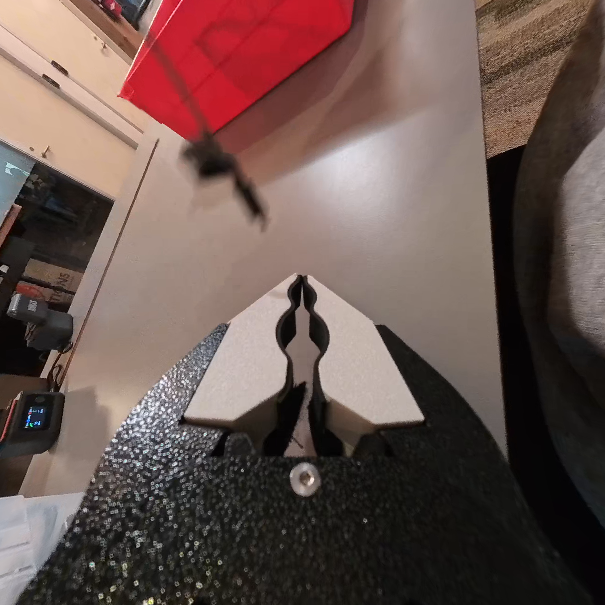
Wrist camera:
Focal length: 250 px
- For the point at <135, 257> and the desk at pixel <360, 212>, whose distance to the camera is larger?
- the point at <135, 257>
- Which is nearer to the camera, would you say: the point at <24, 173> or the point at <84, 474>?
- the point at <84, 474>
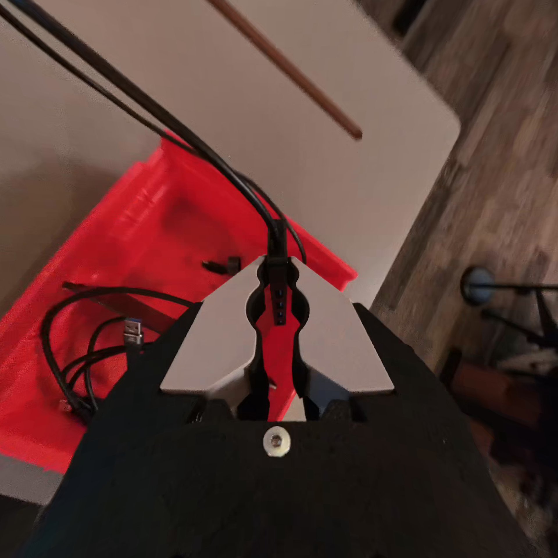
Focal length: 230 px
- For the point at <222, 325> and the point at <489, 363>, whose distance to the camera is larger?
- the point at <489, 363>
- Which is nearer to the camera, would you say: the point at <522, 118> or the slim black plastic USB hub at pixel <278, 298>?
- the slim black plastic USB hub at pixel <278, 298>
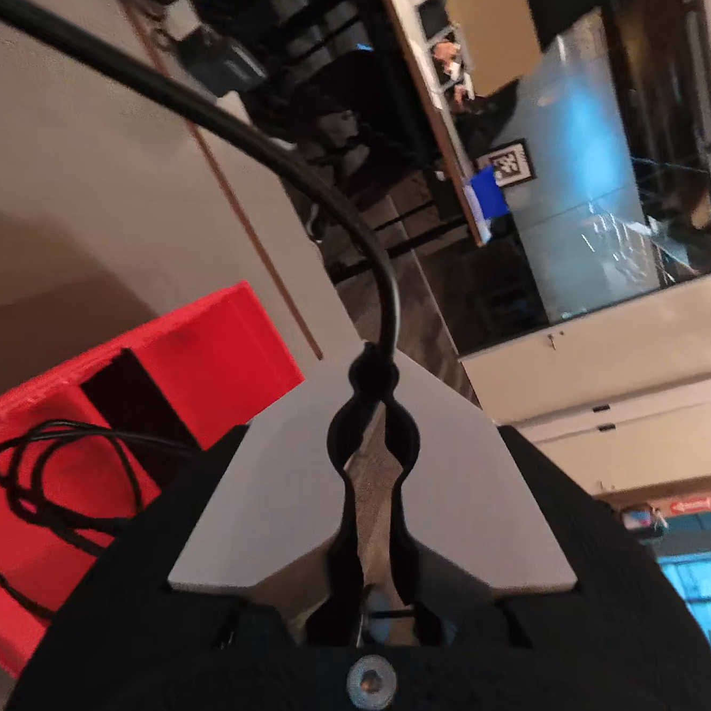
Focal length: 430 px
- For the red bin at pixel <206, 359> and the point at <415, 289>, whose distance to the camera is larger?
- the point at <415, 289>
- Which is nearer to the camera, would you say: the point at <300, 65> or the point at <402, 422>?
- the point at <402, 422>
